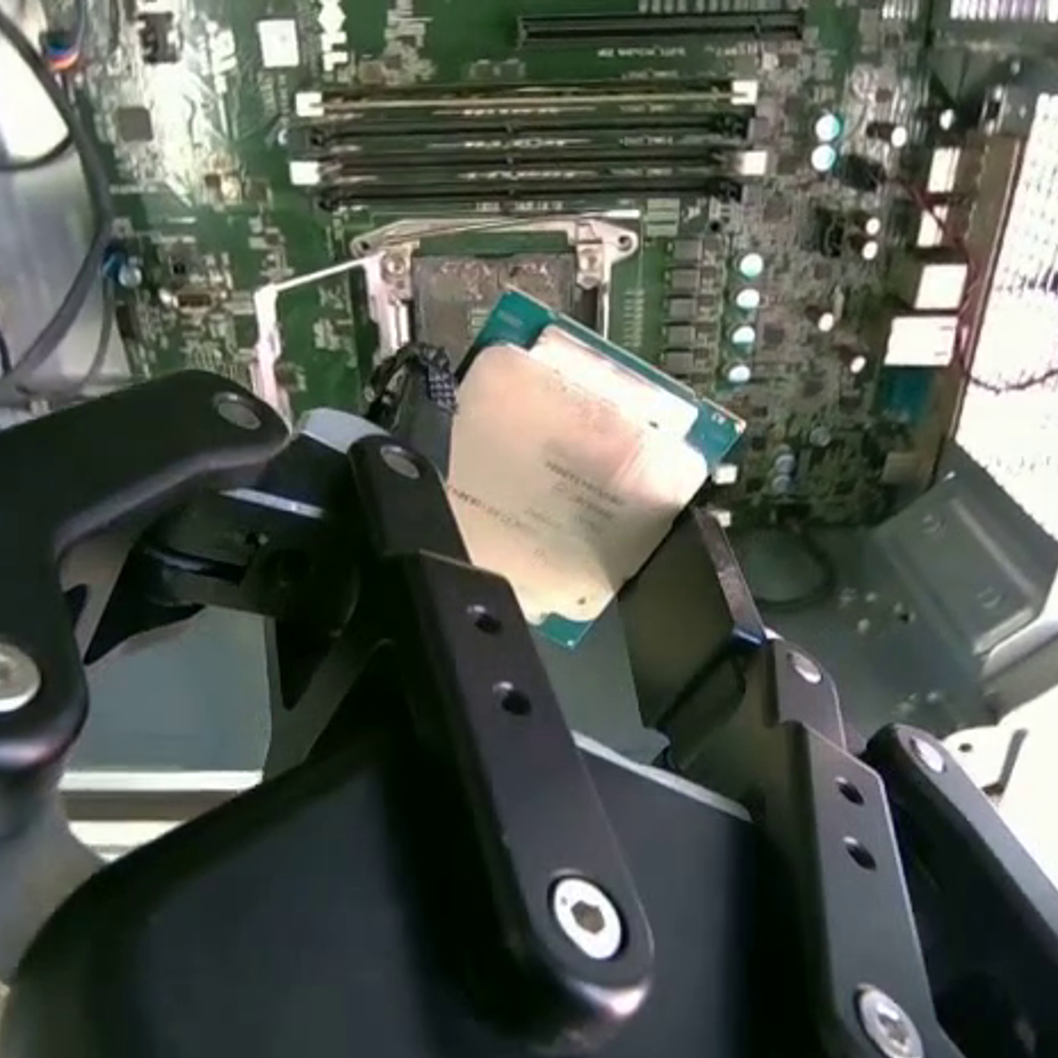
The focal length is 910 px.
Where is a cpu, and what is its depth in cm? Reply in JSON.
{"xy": [573, 468], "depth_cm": 15.1}
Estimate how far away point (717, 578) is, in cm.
14.0
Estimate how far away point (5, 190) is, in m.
0.331
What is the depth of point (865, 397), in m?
0.353
